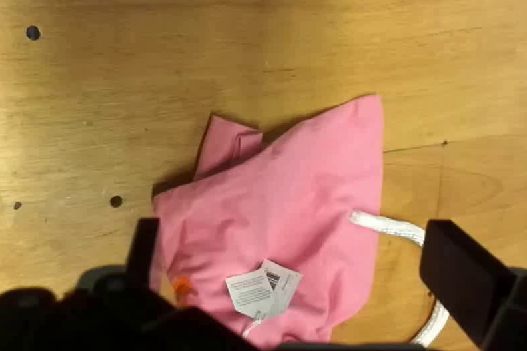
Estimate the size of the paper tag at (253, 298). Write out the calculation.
Physical size ≈ 3.5 cm
Endpoints: (244, 274), (261, 319)
Size in the image = √((261 - 244)² + (319 - 274)²) = 48 px
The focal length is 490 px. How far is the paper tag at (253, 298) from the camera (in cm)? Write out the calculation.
Distance from the camera = focal length × physical size / size in the image = 490 × 3.5 / 48 = 35.7 cm
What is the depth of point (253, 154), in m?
0.364
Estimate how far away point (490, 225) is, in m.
0.470
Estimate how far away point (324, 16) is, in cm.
36.5
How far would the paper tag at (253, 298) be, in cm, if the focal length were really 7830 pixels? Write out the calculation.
Distance from the camera = focal length × physical size / size in the image = 7830 × 3.5 / 48 = 570.9 cm
